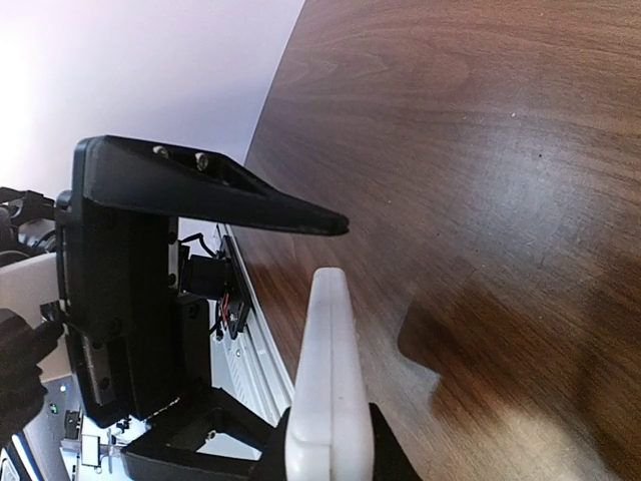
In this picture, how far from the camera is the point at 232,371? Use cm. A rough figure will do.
42 centimeters from the camera.
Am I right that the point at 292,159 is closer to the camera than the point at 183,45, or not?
yes
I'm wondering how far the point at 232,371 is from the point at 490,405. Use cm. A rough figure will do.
Roughly 37 centimeters.
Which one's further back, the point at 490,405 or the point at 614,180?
The point at 490,405 is further away.
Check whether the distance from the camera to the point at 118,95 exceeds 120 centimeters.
no
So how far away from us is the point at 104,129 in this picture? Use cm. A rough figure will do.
The depth is 50 centimeters.
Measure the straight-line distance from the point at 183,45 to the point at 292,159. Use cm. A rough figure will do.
roughly 35 centimeters
